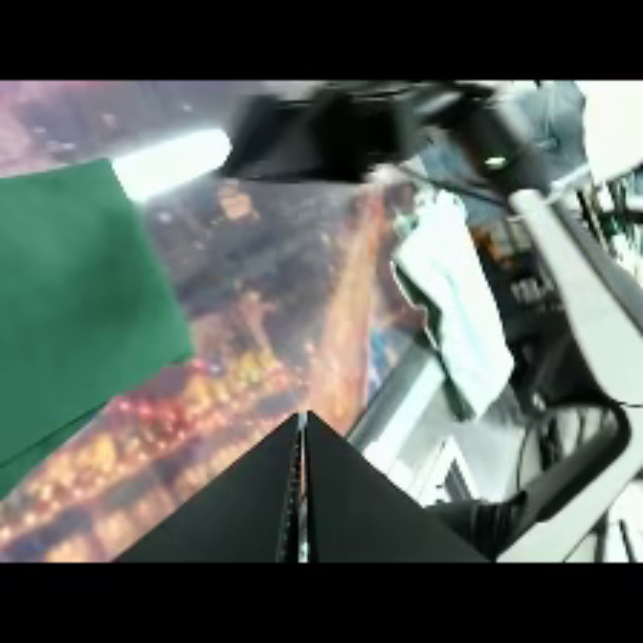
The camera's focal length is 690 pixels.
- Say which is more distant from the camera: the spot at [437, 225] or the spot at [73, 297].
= spot at [437, 225]
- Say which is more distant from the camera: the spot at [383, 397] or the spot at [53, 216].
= spot at [383, 397]
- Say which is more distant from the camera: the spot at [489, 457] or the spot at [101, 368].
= spot at [489, 457]
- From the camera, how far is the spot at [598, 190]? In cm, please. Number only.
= 247.3
